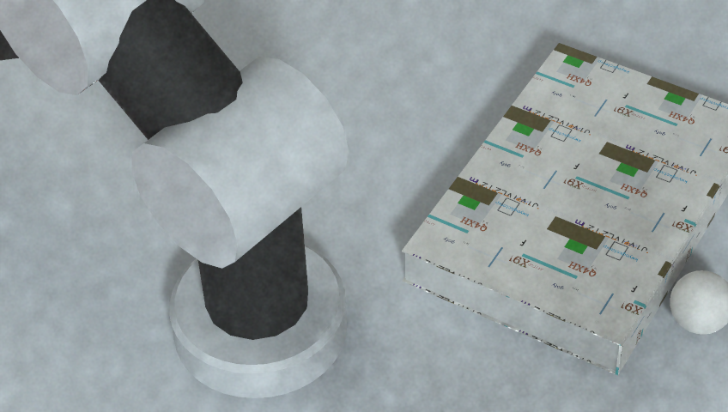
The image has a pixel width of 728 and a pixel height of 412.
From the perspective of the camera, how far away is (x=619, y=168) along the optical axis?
1194mm

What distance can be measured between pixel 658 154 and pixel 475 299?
178 millimetres

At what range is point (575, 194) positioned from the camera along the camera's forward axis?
3.865ft

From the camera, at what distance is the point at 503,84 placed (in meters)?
1.30

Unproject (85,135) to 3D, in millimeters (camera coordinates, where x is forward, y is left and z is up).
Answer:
(1278, 212, 54)

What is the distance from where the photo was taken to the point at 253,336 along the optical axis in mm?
1094

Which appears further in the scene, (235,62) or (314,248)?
(235,62)

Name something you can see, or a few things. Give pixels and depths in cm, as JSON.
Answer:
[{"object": "ball", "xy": [700, 302], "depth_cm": 110.4}]

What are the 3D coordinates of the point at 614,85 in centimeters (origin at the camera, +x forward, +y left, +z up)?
(125.1, -18.7, 9.0)

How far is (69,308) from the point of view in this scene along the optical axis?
1164 millimetres

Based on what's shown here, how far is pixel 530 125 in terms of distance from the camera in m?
1.23

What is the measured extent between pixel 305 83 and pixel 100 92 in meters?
0.35

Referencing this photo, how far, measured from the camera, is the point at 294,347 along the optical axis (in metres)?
1.09

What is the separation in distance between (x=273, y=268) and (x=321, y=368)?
9.5cm

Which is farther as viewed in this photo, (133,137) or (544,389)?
(133,137)

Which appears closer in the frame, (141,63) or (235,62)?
(141,63)

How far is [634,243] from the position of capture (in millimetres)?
1146

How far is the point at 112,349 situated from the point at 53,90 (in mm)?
266
